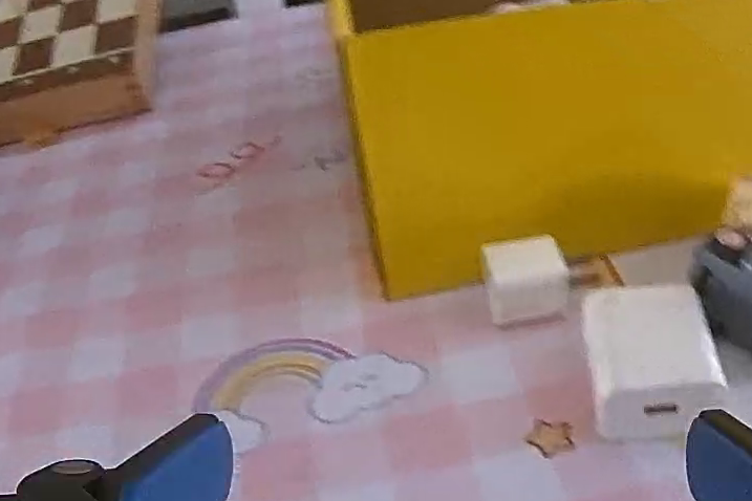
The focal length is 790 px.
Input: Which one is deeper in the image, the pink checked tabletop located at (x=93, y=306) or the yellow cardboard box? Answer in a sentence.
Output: I think the pink checked tabletop.
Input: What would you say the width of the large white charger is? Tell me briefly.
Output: The large white charger: about 1.8 inches.
